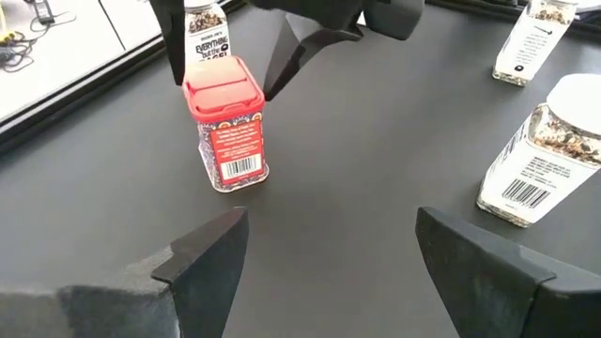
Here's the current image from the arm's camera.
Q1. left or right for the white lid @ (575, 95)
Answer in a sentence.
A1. To reach the white lid @ (575, 95), the hand has to go right.

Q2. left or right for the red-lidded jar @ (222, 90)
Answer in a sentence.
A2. To reach the red-lidded jar @ (222, 90), the hand has to go left.

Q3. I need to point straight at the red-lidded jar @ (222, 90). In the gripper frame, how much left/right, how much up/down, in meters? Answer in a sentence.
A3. The sideways and vertical offset from the gripper's axis to the red-lidded jar @ (222, 90) is 0.062 m to the left and 0.038 m up.

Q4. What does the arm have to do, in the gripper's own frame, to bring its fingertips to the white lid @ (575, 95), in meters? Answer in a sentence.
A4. In the tool frame, the offset from the fingertips to the white lid @ (575, 95) is 0.150 m to the right, 0.038 m up and 0.087 m forward.

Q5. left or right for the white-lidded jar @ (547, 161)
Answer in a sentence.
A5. To reach the white-lidded jar @ (547, 161), the hand has to go right.

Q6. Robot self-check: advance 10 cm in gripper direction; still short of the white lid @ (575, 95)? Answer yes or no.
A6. no

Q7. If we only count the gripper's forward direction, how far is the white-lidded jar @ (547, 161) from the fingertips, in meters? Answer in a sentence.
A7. Counting only the direction the gripper points, the white-lidded jar @ (547, 161) is ahead of the jaw tips by 0.087 m.

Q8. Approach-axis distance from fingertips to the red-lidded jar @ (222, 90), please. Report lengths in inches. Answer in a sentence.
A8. The fingertips would draw even with the red-lidded jar @ (222, 90) after a forward move of 4.1 in.

